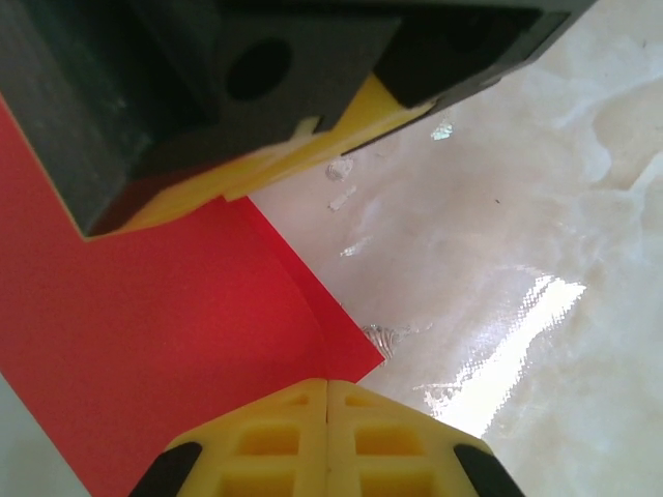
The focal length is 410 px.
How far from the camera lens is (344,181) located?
0.133 meters

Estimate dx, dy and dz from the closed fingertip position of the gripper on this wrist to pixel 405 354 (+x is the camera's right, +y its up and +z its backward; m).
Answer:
(0.024, 0.002, -0.034)

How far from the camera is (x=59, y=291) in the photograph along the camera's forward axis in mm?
127

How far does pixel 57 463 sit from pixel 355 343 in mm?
102

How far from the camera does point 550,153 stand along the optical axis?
5.21 inches

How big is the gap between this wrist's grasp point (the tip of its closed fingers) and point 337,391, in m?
0.012

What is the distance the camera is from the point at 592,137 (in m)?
0.133

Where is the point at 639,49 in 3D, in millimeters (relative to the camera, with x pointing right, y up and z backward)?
(105, 68, -135)

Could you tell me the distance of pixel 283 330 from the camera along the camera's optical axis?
0.418ft

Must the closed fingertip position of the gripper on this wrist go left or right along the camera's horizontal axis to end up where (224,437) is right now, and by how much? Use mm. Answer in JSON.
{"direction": "left", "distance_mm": 17}

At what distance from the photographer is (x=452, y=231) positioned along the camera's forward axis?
0.131m

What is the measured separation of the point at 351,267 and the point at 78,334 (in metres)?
0.088

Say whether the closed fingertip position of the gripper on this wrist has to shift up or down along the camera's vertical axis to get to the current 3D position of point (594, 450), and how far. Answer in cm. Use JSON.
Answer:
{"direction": "down", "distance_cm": 2.7}

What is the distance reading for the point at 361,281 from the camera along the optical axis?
0.130 metres

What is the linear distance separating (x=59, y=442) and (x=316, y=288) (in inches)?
3.63

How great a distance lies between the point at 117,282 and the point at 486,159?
12.5 centimetres

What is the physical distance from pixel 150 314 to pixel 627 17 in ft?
0.608

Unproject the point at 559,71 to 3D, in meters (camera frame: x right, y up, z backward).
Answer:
(0.079, 0.060, -0.135)

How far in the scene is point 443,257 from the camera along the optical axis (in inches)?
5.12

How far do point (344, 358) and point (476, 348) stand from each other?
0.041m

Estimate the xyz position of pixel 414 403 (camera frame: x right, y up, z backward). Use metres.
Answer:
(0.028, -0.047, -0.126)

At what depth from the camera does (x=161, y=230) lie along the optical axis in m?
0.130
